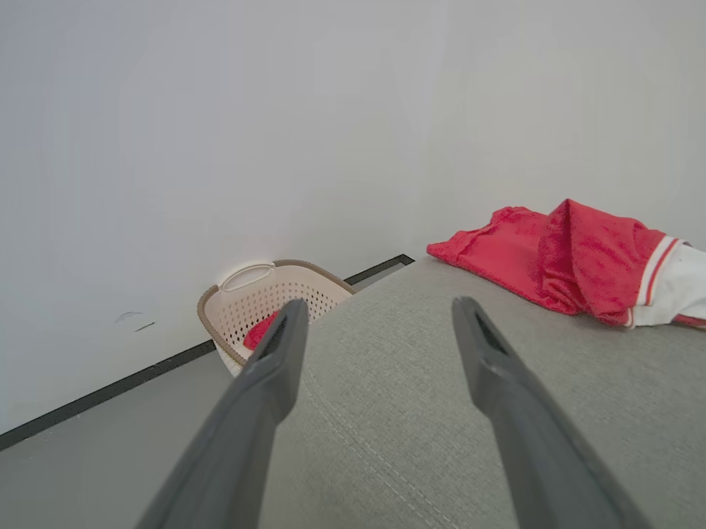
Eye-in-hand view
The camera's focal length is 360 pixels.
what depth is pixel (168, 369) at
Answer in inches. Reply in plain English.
From where the picture was taken, pixel (168, 369) is about 30.1 inches away.

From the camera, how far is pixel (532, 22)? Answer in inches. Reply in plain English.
Looking through the camera, pixel (532, 22) is about 23.2 inches away.

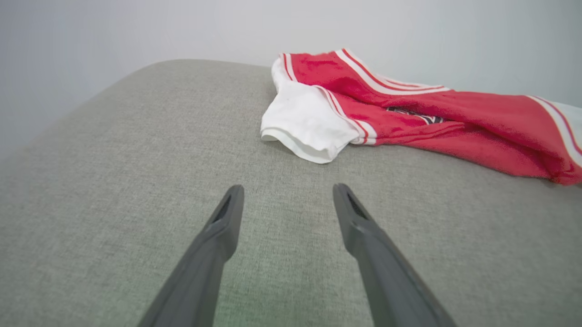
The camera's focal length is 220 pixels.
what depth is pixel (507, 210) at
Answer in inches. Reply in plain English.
From where the picture was taken, pixel (507, 210) is about 7.0 inches away.

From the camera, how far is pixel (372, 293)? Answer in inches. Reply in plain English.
Looking through the camera, pixel (372, 293) is about 2.6 inches away.

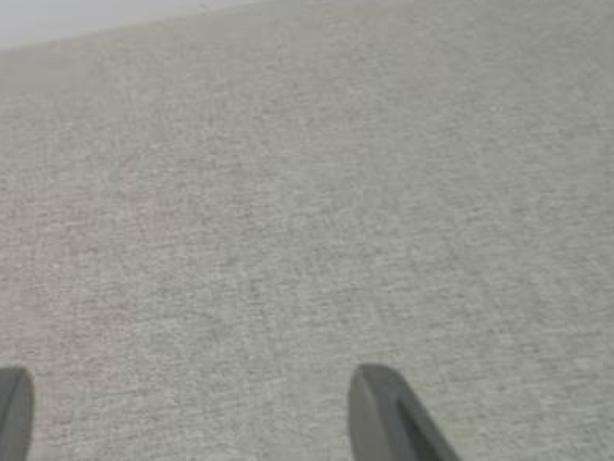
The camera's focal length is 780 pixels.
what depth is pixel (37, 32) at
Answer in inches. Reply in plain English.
From where the picture was taken, pixel (37, 32) is about 18.9 inches away.

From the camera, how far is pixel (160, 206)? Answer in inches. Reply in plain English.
Looking through the camera, pixel (160, 206) is about 9.3 inches away.

